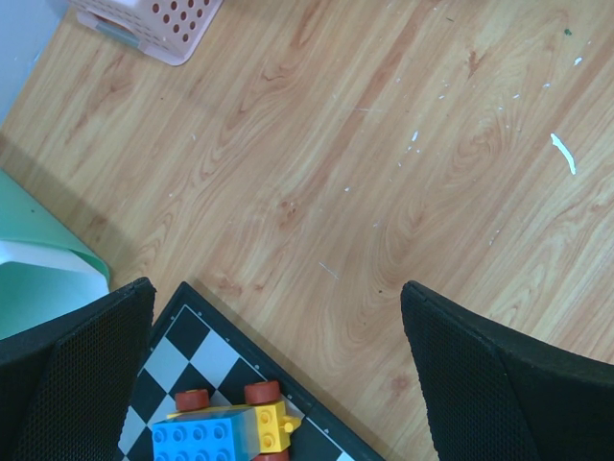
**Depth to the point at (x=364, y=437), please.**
Depth: 12.6 in.

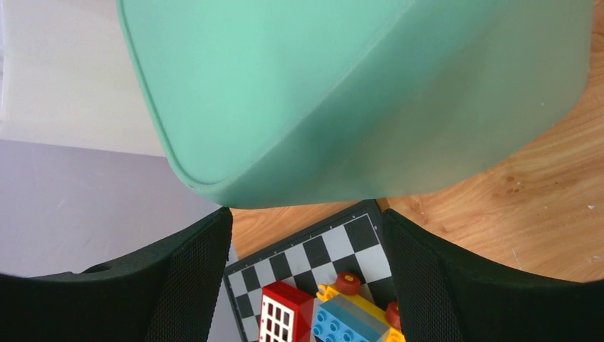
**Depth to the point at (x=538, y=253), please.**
Depth: 10.3 in.

